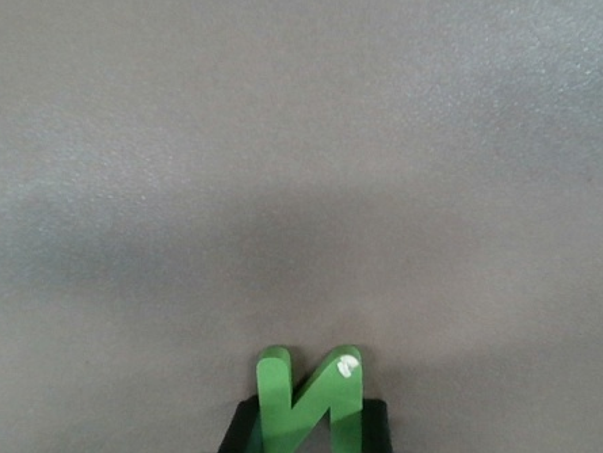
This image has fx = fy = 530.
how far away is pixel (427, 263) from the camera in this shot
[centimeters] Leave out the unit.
14.6
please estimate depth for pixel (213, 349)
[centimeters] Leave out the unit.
15.8
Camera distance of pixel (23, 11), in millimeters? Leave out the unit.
152
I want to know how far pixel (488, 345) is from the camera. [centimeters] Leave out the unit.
14.6
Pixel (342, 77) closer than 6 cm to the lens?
No
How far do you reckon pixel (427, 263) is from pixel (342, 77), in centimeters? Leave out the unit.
5.6
